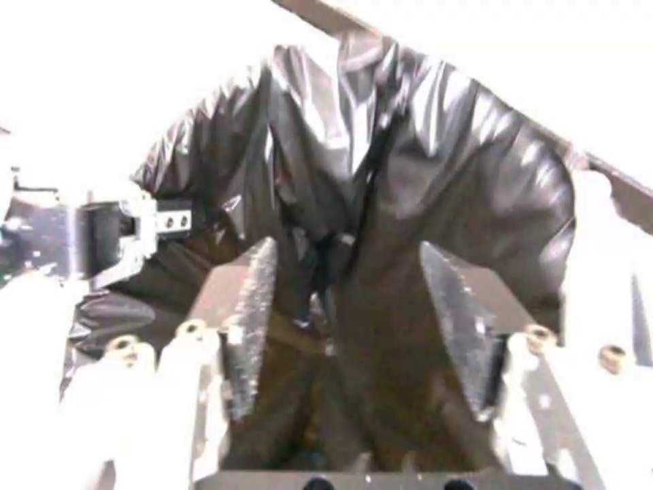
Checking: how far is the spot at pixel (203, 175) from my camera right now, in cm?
Roughly 25.0 centimetres
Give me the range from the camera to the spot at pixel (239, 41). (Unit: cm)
Roughly 64.5 centimetres
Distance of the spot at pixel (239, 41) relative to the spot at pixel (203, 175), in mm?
Roughly 478 millimetres
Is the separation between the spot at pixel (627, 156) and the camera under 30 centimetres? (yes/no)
No
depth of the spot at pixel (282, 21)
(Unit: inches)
Roughly 25.6 inches
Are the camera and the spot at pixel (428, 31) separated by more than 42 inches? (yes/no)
No
